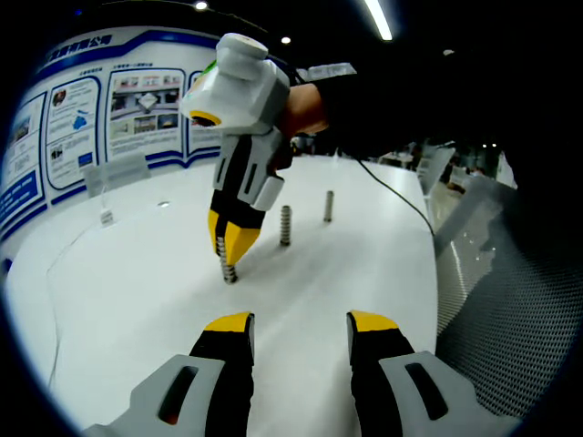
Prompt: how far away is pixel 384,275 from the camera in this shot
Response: I'd estimate 22.2 cm.

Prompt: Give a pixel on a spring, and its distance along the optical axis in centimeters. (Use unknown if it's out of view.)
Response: 226,266, 18.9 cm

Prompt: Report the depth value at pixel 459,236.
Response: The camera is 25.8 cm from pixel 459,236.

